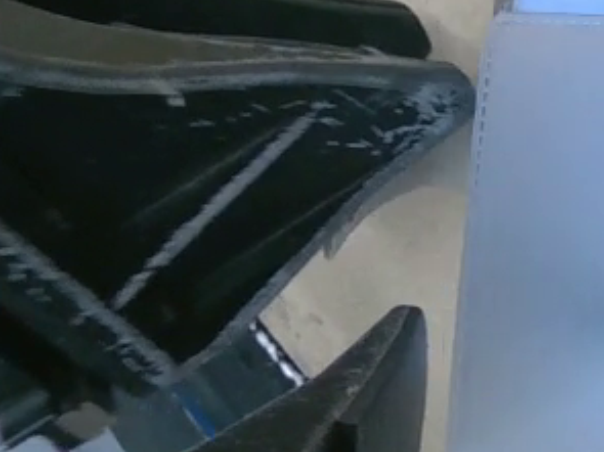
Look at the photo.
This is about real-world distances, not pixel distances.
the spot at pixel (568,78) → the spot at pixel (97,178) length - 7.9 centimetres
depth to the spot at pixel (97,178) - 15.9 centimetres
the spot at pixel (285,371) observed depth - 30.5 centimetres
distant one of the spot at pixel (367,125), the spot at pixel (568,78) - the spot at pixel (367,125)
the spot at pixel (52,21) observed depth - 14.7 centimetres
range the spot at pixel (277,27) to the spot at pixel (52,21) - 5.2 centimetres
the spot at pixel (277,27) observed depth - 18.7 centimetres
